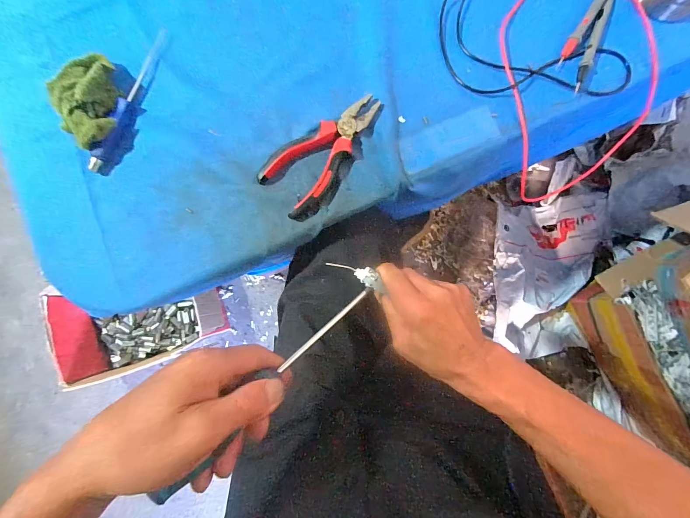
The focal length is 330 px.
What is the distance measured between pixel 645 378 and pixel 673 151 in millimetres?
503

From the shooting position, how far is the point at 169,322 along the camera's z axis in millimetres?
985

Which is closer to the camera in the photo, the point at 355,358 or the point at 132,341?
the point at 355,358

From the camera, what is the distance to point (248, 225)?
37.8 cm

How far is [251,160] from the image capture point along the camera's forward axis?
385 millimetres

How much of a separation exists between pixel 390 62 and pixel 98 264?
1.366 ft

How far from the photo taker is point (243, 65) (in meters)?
0.407

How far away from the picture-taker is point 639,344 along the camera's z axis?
0.705 m

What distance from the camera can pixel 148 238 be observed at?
0.384 meters

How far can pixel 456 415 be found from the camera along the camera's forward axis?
35.2 centimetres

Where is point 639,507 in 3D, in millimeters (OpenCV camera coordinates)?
(217, 183, 243)

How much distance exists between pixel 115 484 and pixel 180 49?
457mm

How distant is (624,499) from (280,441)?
0.993 feet

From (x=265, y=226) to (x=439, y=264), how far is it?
0.725m

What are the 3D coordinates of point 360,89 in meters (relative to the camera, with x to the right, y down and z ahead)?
(0.017, -0.196, 0.382)

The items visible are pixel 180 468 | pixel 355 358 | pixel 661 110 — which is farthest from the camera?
pixel 661 110

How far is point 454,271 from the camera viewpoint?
39.00 inches

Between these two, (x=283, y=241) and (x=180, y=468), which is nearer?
(x=180, y=468)

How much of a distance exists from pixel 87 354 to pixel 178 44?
938mm

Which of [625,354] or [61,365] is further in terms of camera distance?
[61,365]

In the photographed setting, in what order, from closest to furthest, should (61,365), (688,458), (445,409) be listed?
(445,409), (688,458), (61,365)

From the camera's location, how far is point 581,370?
92.6 cm

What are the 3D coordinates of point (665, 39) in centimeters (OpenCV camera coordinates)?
(53.2, -36.5, 54.8)
